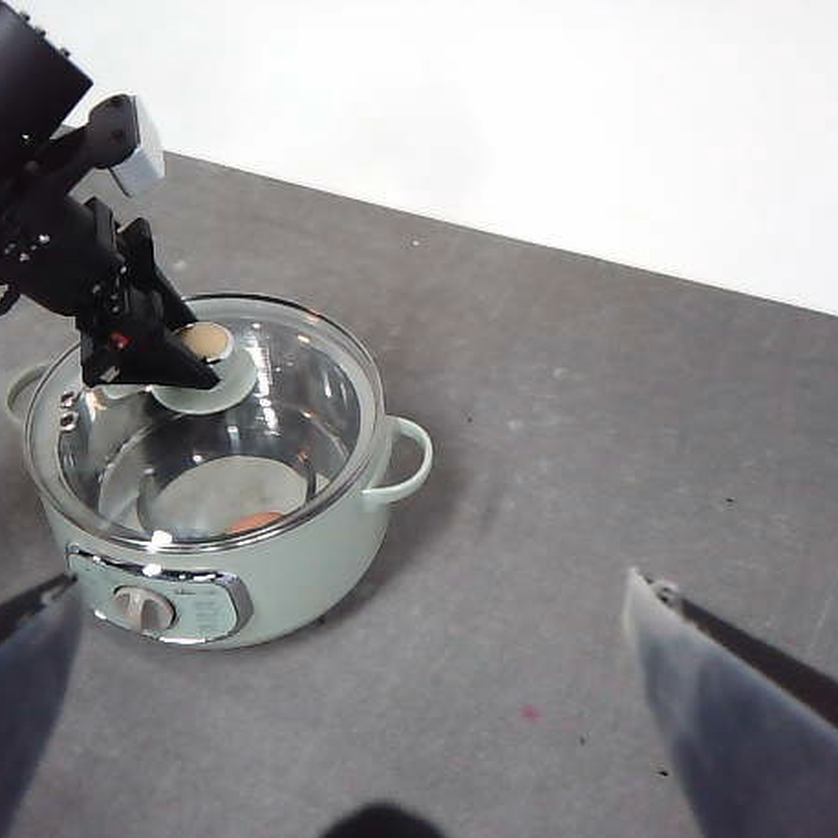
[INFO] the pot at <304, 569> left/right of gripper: left
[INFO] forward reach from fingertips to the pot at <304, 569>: 345 mm
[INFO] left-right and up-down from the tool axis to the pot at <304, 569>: left 42 mm and down 198 mm
